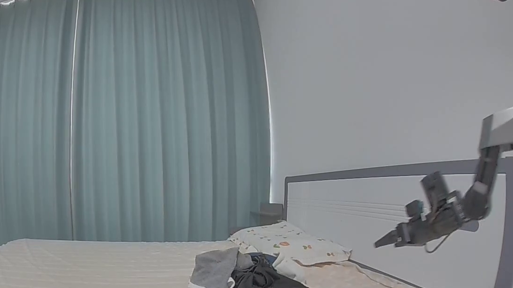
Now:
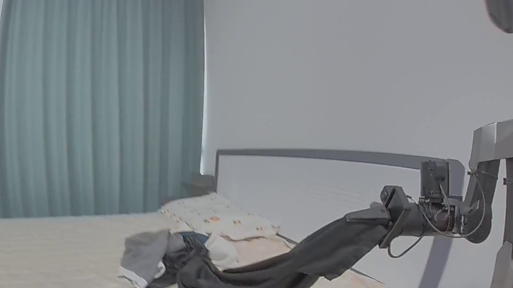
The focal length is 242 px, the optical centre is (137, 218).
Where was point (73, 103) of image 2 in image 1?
[144, 137]
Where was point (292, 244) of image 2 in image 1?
[363, 269]
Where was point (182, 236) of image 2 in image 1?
[251, 256]
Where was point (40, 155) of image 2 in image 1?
[114, 185]
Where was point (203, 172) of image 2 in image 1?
[273, 200]
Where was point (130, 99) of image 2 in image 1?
[198, 131]
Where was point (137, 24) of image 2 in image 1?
[200, 60]
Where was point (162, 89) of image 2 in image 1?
[228, 121]
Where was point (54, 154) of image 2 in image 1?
[128, 184]
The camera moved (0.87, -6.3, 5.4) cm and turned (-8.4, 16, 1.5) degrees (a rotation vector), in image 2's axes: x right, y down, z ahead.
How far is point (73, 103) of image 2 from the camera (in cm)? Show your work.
Same point in image 1: (144, 137)
Lens distortion: too large to triangulate
Depth by eye ~ 172.6 cm
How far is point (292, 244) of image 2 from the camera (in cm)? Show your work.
Same point in image 1: (363, 269)
Lens distortion: too large to triangulate
Depth by eye ~ 100.7 cm
